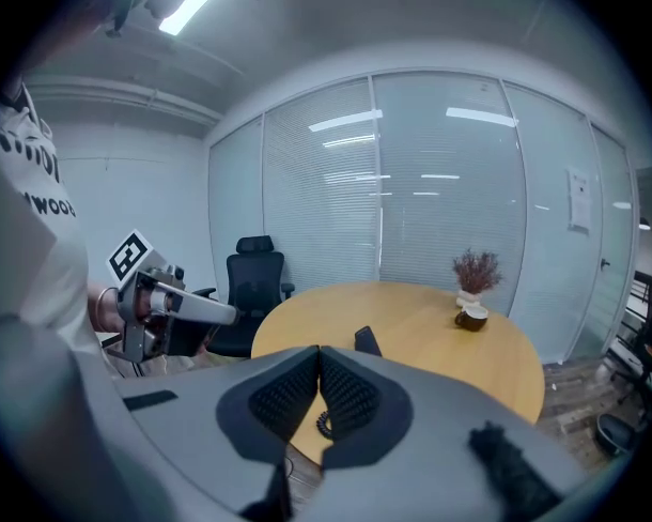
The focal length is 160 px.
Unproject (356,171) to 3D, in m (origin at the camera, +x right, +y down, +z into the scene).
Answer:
(0.226, -0.659, 1.100)

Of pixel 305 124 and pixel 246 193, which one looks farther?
pixel 246 193

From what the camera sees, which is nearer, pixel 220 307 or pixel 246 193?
pixel 220 307

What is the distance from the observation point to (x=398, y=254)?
109.1 centimetres

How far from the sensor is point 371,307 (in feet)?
2.156

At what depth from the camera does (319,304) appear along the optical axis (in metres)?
0.696

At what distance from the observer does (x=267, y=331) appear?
48.7 cm

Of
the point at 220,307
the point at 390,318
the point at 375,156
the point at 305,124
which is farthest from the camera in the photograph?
the point at 305,124

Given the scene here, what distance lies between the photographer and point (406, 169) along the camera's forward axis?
3.147ft

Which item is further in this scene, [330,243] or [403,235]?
[330,243]

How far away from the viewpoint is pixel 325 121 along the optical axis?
3.615 ft

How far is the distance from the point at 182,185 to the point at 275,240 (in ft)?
5.371

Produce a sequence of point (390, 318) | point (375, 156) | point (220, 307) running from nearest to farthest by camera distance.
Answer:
1. point (220, 307)
2. point (390, 318)
3. point (375, 156)

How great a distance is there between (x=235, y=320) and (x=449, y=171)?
4.327 feet

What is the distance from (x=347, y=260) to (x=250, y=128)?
5.896 feet

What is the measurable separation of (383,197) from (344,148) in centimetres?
49.0

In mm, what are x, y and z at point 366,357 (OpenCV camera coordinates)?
(24, 58, 87)

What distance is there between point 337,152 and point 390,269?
979 millimetres

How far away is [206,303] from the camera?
15.7 cm

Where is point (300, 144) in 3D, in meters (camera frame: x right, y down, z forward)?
(-0.213, -1.012, 1.228)

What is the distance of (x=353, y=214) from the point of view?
117.4 cm

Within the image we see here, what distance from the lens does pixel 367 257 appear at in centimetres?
119.1

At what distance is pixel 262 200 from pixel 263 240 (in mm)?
409
